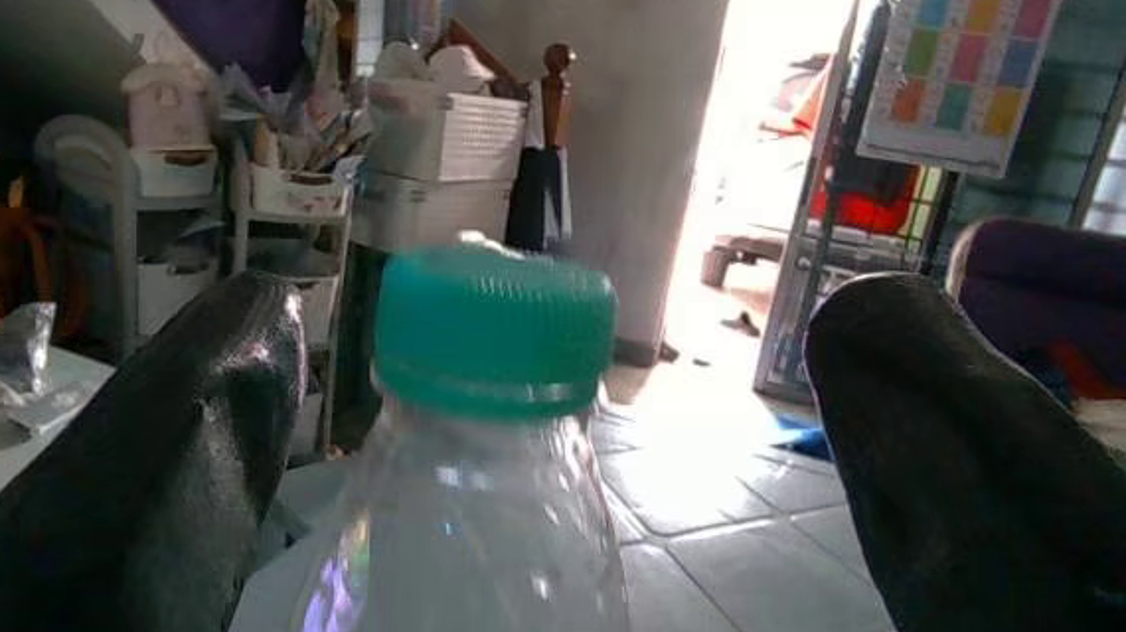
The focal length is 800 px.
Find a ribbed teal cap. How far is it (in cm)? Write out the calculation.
Position in the image: (486, 332)
Edge pixels: (379, 316), (610, 349)
Apparent size = √((610 − 379)² + (349 − 316)²) = 233 px
True size ≈ 2.6 cm
Depth = focal length × true size / apparent size = 800 × 2.6 / 233 = 8.9 cm
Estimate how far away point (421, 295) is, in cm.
8.3
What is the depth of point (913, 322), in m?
0.086
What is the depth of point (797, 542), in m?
0.486
